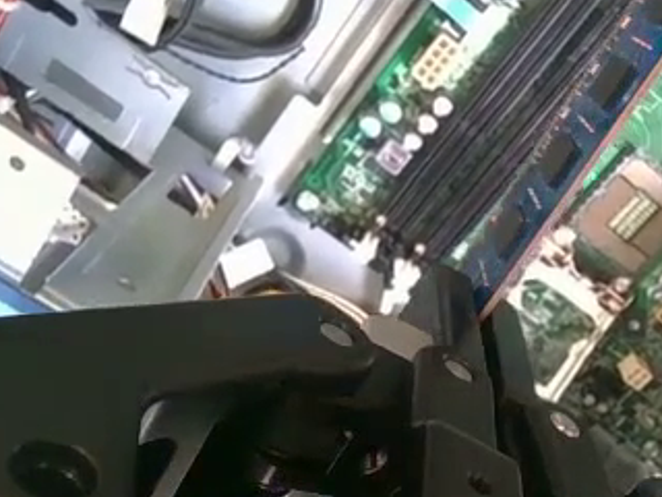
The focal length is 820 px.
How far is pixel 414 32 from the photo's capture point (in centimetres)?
32.2

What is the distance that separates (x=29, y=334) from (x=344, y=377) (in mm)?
38

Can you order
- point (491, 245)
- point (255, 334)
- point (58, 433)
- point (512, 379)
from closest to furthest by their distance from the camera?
point (58, 433) → point (255, 334) → point (512, 379) → point (491, 245)

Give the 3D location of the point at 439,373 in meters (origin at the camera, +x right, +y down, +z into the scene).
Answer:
(0.015, 0.018, 0.113)

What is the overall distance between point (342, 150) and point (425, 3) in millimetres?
65

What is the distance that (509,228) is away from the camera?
15.2 cm

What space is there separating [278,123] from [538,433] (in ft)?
0.82

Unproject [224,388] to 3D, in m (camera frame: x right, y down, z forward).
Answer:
(-0.012, 0.016, 0.093)

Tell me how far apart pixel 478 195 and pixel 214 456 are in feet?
0.82

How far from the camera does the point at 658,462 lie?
15.04 inches

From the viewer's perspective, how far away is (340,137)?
0.34 m

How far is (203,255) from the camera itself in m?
0.27

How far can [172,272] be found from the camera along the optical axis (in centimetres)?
26.4

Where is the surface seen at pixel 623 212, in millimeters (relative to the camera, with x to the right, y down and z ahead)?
(123, -16, 337)

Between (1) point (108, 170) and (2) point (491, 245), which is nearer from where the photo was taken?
(2) point (491, 245)

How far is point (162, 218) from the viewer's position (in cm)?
28.5

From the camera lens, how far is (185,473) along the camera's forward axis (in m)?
0.10

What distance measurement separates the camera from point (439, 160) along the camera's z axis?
0.33 m

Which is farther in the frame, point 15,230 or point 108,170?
point 108,170

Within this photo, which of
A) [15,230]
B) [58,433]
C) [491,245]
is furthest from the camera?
[15,230]

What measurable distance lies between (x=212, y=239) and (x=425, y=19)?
11.7 cm

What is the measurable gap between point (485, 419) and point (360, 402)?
1.7 cm

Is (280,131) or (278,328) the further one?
(280,131)
